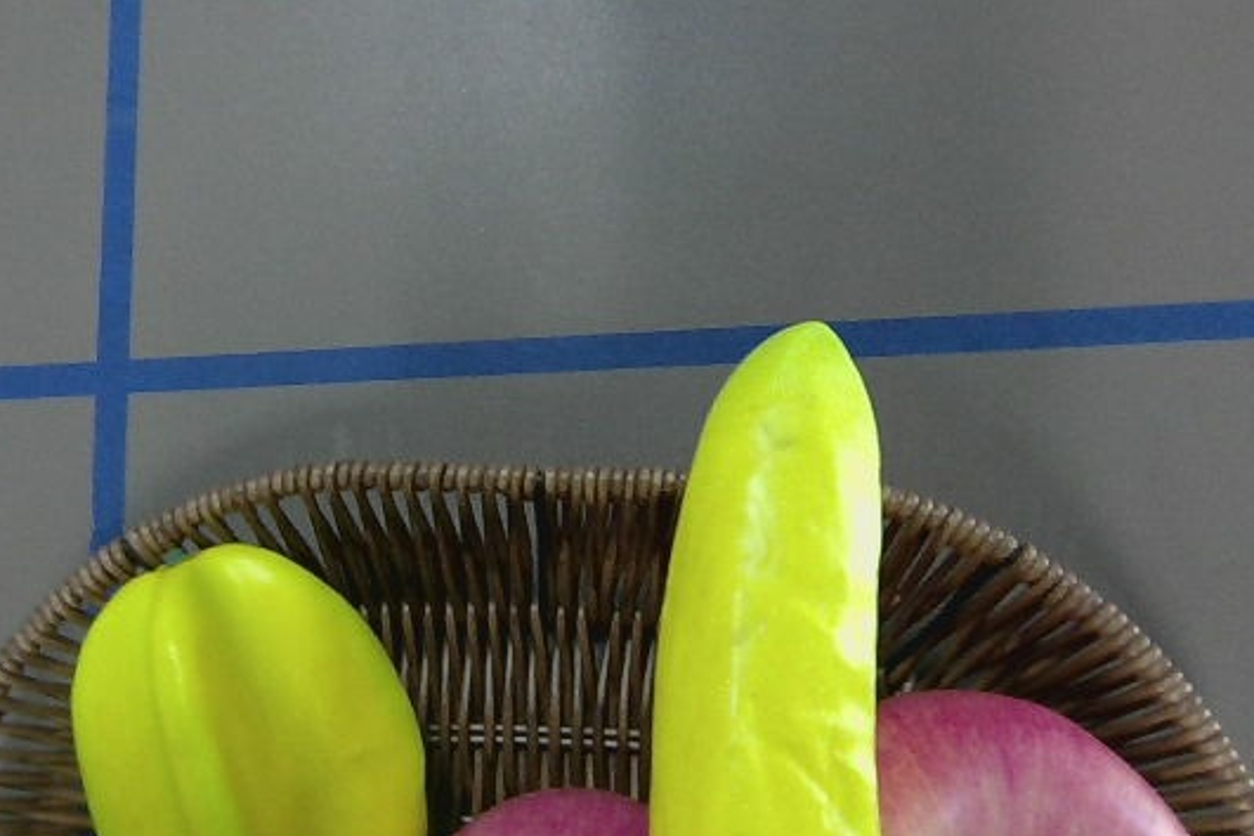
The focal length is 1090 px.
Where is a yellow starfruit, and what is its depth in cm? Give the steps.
Position in the image: (249, 742)
Endpoints: (76, 742), (421, 742)
Apparent span = 421 − 76 = 345 px
Physical span ≈ 7.6 cm
Distance from the camera = focal length × physical span ÷ apparent span = 1090 × 7.6 ÷ 345 = 24.0 cm
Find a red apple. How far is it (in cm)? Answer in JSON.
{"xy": [1026, 834], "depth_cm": 19.7}
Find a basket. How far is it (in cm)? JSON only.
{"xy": [506, 582], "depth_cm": 28.3}
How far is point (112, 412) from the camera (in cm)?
31.9
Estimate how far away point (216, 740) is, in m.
0.222
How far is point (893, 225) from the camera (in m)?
0.297
